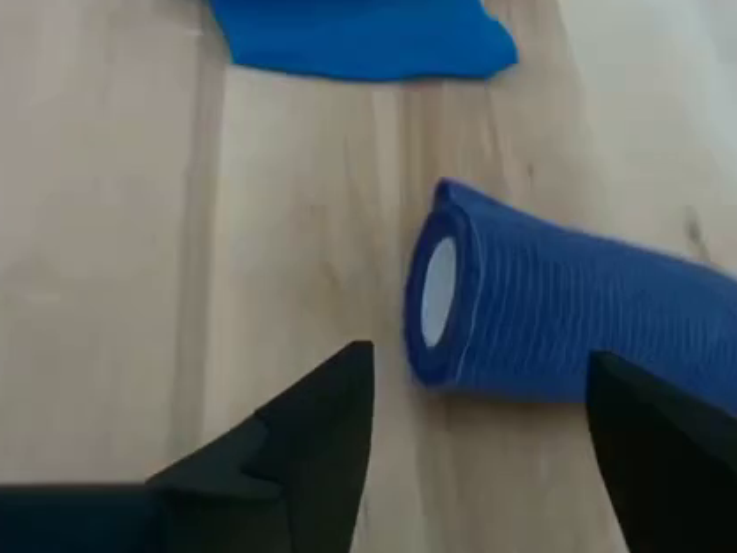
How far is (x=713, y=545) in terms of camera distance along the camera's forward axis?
6.3cm

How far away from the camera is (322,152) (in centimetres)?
16.2

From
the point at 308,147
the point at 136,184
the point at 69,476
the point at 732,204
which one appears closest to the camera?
the point at 69,476

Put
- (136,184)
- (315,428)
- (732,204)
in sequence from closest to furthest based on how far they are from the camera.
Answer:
1. (315,428)
2. (136,184)
3. (732,204)

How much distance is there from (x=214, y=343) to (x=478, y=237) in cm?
6.3

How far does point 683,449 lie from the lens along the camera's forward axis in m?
0.069

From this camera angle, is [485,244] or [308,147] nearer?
[485,244]

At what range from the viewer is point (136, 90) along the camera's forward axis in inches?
5.91

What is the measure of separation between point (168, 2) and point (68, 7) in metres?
0.025

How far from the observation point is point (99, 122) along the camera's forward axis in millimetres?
143

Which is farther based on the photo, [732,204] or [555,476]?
[732,204]

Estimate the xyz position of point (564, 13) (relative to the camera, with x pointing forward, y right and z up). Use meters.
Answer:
(0.233, 0.083, 0.112)

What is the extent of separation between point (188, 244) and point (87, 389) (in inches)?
1.49

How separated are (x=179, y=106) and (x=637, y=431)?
13.1cm

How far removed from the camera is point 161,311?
13.0cm

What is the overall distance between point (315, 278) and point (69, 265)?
5.3 cm

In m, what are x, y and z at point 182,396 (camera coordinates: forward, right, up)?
(0.125, -0.038, -0.025)

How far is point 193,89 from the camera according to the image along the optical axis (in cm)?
15.6

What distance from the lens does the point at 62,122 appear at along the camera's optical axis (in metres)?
0.140

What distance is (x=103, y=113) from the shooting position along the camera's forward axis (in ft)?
0.474

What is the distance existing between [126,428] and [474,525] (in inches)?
3.13

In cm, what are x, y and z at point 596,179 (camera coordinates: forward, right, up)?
(19.8, 8.2, 3.5)

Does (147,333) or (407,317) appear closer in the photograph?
(147,333)
